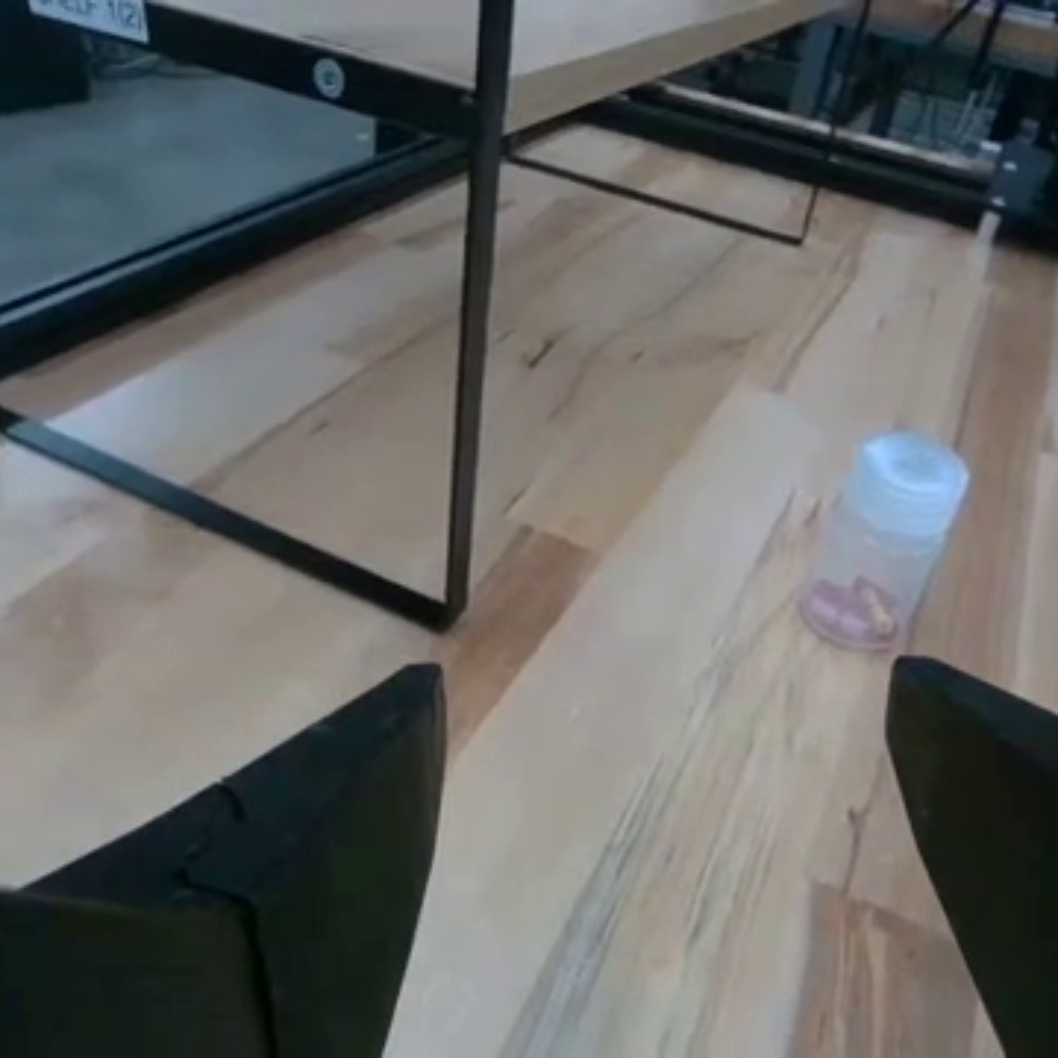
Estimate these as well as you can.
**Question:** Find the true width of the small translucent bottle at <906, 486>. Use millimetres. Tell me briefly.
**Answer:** Approximately 33 mm.

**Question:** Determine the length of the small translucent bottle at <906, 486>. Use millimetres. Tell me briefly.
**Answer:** close to 67 mm

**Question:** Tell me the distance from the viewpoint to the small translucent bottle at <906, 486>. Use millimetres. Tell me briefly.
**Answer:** That's 266 mm.

